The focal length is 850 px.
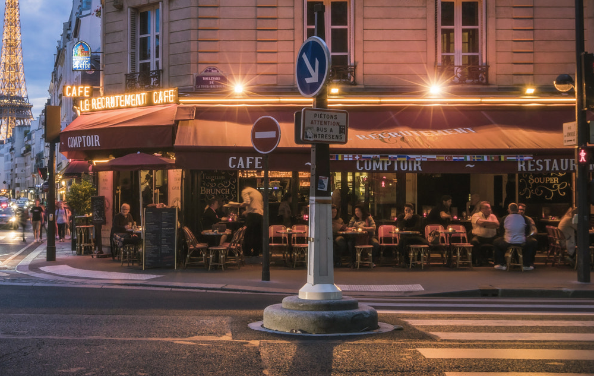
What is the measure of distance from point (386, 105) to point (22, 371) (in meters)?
15.0

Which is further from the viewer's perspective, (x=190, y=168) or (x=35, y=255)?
(x=35, y=255)

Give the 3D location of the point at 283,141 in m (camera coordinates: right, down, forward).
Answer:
(-0.31, -1.02, 18.72)

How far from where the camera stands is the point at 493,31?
71.0 ft

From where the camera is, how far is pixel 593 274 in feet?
59.5

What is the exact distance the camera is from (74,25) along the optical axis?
68.2 meters

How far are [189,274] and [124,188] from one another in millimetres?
7006

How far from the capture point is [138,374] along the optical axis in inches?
285

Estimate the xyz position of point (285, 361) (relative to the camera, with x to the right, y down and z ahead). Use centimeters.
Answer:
(-12, 160, 804)

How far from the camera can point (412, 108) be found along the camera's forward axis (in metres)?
20.9

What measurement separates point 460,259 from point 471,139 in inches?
109

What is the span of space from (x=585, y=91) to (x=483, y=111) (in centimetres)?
480

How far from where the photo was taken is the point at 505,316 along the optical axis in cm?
1153

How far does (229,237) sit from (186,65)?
4587 mm

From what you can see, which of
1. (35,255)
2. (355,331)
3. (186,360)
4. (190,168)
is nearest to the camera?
(186,360)

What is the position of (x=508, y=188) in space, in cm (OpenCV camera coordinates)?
(525, -3, 2214)

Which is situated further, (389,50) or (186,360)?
(389,50)

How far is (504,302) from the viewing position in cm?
1364

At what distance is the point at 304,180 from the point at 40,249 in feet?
33.9

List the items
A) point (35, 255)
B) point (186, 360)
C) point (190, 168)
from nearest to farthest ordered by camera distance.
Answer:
point (186, 360) → point (190, 168) → point (35, 255)

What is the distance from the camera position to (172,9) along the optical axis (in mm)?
21303

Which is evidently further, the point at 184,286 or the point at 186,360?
the point at 184,286

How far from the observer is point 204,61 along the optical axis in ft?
68.7
